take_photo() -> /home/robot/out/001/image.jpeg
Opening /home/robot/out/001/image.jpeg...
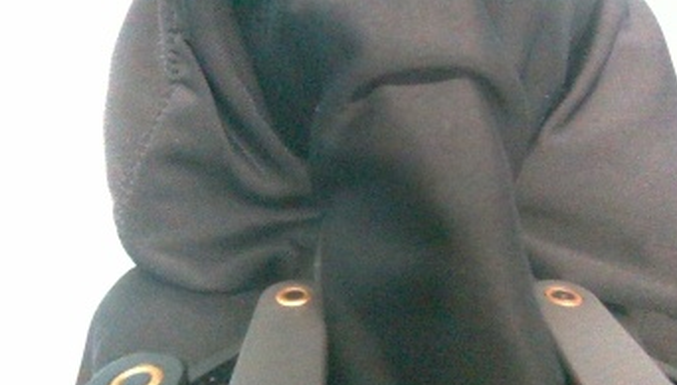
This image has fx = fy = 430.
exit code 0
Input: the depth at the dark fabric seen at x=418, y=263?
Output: It's 6.4 centimeters away.
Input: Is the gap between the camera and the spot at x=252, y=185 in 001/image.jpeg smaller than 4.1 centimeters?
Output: no
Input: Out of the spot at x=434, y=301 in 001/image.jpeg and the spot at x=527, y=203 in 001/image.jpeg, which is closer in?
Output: The spot at x=434, y=301 in 001/image.jpeg is nearer.
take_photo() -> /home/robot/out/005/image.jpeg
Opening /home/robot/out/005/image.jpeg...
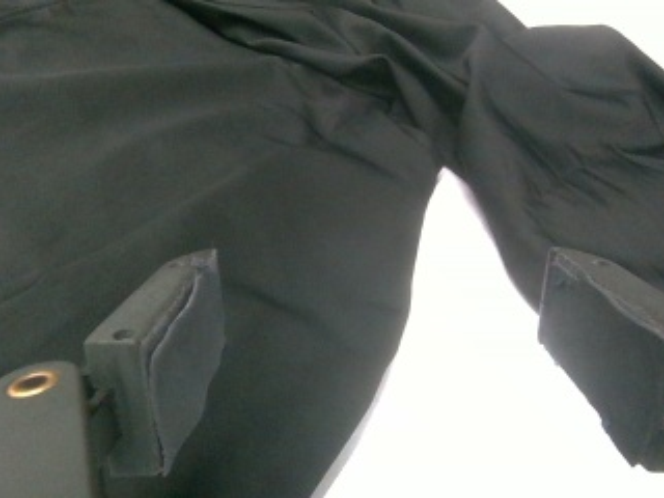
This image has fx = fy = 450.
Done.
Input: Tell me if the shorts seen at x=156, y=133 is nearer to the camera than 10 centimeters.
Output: no
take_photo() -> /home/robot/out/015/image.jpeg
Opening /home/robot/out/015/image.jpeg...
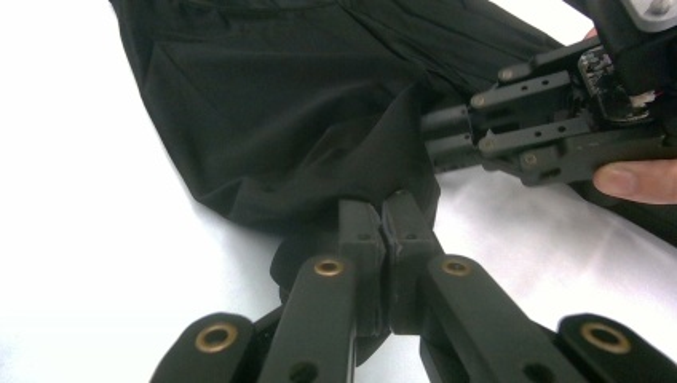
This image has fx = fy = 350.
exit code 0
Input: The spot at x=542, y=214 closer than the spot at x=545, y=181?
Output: no
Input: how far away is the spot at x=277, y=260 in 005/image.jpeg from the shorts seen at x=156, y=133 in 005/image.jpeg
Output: My estimate is 7.4 centimeters.
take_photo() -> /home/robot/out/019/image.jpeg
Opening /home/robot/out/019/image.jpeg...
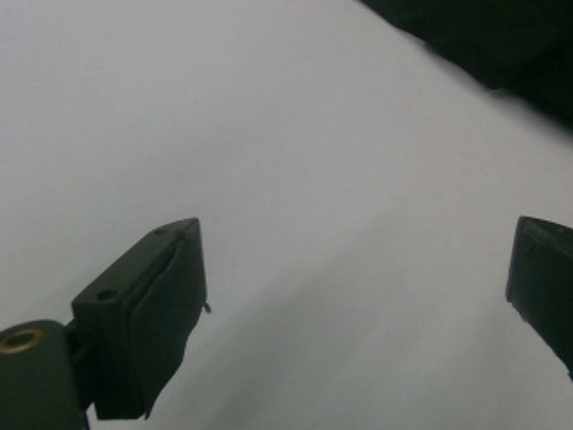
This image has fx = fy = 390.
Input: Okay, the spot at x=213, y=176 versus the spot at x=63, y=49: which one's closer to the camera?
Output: That would be the spot at x=213, y=176.
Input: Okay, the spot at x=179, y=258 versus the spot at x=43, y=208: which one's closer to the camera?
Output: the spot at x=179, y=258
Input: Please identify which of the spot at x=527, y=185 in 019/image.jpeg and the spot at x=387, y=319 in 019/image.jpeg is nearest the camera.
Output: Should be the spot at x=387, y=319 in 019/image.jpeg.
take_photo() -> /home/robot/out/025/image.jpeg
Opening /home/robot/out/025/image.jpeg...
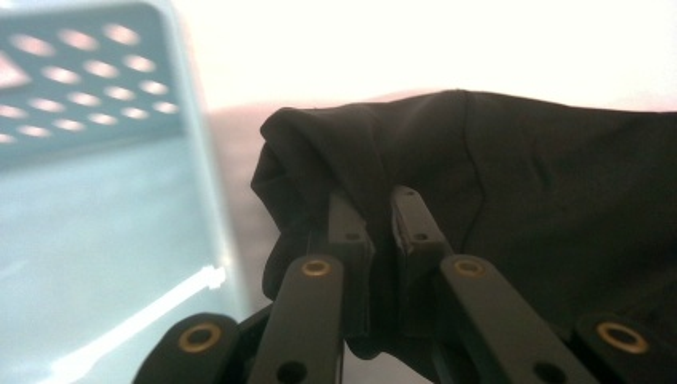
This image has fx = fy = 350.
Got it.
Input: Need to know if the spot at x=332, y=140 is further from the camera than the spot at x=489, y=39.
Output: no
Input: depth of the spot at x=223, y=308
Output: Its depth is about 16.7 centimeters.
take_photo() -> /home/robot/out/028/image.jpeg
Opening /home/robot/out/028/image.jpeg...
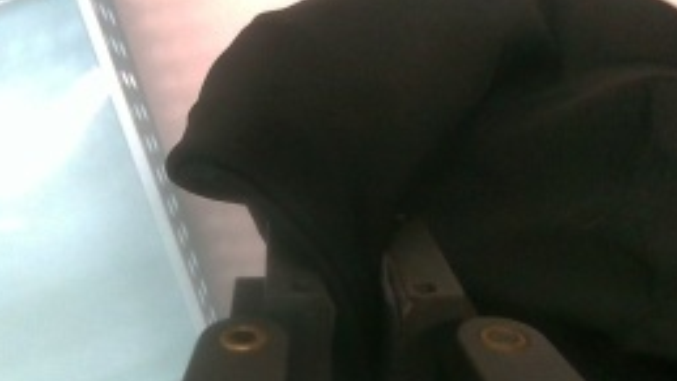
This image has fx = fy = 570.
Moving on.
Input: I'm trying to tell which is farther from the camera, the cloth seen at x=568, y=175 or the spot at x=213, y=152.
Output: My answer is the cloth seen at x=568, y=175.
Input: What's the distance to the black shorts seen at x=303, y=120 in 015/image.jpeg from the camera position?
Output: 20.0 centimeters from the camera.
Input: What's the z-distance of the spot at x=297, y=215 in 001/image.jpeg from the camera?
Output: Estimated at 9.8 centimeters.
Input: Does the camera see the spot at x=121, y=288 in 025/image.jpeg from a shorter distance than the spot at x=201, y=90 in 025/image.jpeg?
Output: yes
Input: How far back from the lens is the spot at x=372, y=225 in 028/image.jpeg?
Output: About 9.9 centimeters from the camera.
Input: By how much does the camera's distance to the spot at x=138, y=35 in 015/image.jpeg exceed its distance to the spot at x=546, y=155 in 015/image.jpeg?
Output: I'd say 5.2 centimeters.
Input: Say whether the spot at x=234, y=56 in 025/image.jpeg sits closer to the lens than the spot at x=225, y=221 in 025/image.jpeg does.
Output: no
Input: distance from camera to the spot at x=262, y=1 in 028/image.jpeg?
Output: Its depth is about 28.0 centimeters.
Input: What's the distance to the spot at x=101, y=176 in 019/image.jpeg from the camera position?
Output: The spot at x=101, y=176 in 019/image.jpeg sits about 15.9 centimeters away.
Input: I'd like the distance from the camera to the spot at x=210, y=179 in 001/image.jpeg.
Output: I'd say 10.0 centimeters.
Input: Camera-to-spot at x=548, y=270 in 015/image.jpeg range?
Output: 19.6 centimeters, roughly.
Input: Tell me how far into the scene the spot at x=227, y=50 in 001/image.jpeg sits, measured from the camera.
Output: The depth is 9.6 centimeters.
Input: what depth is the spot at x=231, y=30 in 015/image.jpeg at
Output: The spot at x=231, y=30 in 015/image.jpeg sits about 23.5 centimeters away.
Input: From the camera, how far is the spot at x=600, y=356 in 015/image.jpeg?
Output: Roughly 5.0 centimeters from the viewpoint.
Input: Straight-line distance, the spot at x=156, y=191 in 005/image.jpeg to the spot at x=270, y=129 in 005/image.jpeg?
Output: 5.4 centimeters
